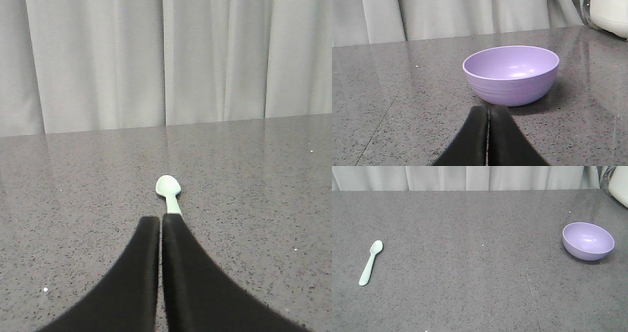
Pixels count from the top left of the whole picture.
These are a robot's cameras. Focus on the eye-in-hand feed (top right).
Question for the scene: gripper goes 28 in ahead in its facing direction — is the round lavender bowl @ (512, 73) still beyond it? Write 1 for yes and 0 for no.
0
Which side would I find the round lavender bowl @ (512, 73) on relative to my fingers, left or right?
Right.
